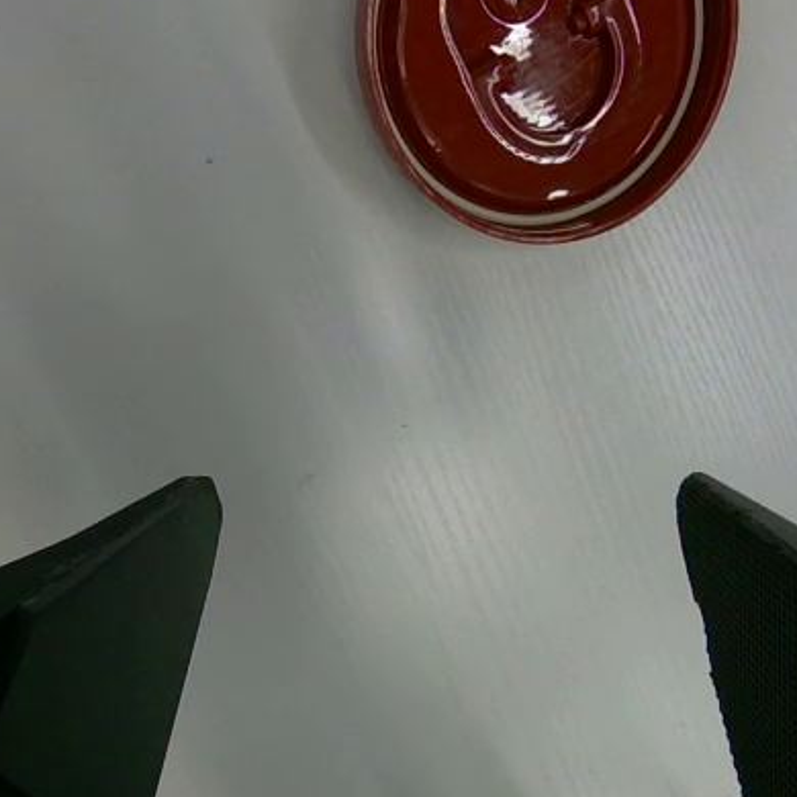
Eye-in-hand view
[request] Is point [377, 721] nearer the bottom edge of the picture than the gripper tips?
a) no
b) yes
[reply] b
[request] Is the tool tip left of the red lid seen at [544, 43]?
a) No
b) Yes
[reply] b
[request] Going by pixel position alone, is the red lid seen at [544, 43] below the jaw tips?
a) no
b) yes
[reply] a
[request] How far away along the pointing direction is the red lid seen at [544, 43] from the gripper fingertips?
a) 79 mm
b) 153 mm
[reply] b
